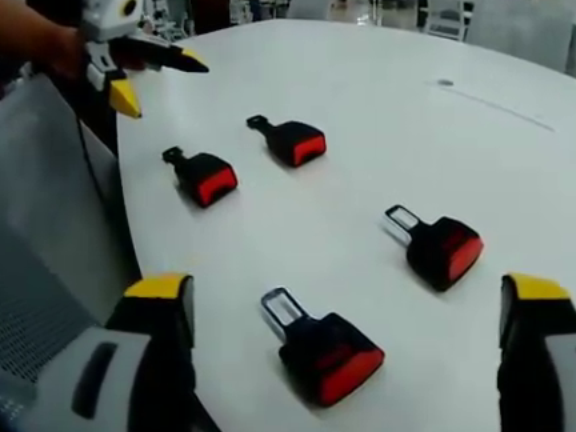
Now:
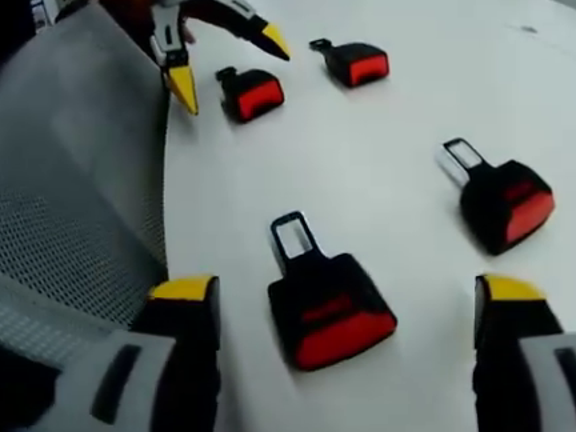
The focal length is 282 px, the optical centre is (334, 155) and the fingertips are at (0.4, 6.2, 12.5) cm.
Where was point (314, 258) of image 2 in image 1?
[305, 322]
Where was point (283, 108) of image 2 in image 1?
[238, 193]
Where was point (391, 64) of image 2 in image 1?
[327, 141]
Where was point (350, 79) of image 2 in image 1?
[293, 159]
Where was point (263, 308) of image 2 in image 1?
[274, 369]
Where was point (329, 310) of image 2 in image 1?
[336, 356]
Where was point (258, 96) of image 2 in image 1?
[214, 183]
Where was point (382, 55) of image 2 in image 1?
[319, 135]
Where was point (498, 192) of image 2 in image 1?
[436, 244]
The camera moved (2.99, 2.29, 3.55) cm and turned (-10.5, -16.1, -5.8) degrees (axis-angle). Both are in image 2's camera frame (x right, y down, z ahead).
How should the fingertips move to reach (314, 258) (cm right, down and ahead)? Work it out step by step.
Match in image 1: (305, 322)
Lens distortion: too large to triangulate
Depth ≈ 13.5 cm
Right of the camera ≈ -1.0 cm
Down from the camera ≈ 5.2 cm
From the fingertips = (right, down, depth) - fingertips = (-1.0, 5.2, 13.5) - (0.4, 6.2, 12.5) = (-1.4, -1.0, 1.0) cm
Between the fingers? maybe
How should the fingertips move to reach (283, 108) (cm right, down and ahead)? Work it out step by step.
Match in image 1: (238, 193)
Lens distortion: too large to triangulate
Depth ≈ 27.1 cm
Right of the camera = (x - centre x) * depth / focal length = (283 - 334) * 27.1 / 282 = -4.9 cm
Down from the camera = (y - centre y) * depth / focal length = (108 - 155) * 27.1 / 282 = -4.5 cm
From the fingertips = (right, down, depth) - fingertips = (-4.9, -4.5, 27.1) - (0.4, 6.2, 12.5) = (-5.3, -10.7, 14.6) cm
Between the fingers? no
